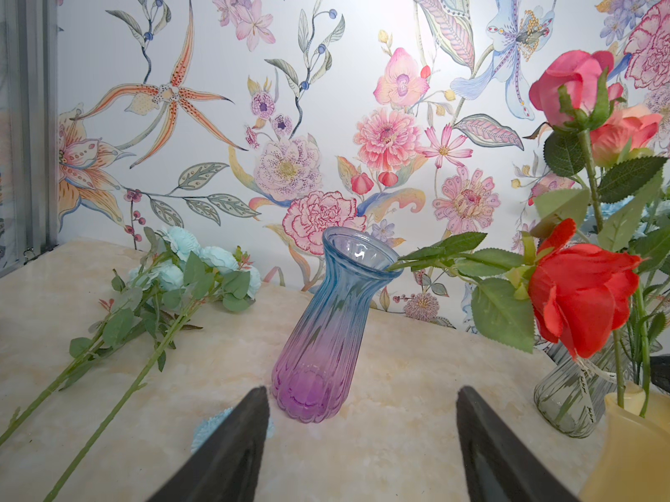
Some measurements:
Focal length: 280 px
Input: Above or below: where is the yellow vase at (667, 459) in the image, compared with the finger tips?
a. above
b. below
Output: b
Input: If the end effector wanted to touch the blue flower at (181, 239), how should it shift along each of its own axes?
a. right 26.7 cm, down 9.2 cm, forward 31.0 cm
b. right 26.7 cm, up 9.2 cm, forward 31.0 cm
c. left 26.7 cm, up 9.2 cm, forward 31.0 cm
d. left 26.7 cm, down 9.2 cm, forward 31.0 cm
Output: d
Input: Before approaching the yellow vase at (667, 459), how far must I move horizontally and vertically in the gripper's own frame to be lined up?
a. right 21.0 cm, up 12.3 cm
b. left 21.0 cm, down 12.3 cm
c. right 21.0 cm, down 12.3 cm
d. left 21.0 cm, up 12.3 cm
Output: c
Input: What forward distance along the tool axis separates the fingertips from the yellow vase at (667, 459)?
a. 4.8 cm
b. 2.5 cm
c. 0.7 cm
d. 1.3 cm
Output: a
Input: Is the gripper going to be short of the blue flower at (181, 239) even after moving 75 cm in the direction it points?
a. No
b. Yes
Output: a
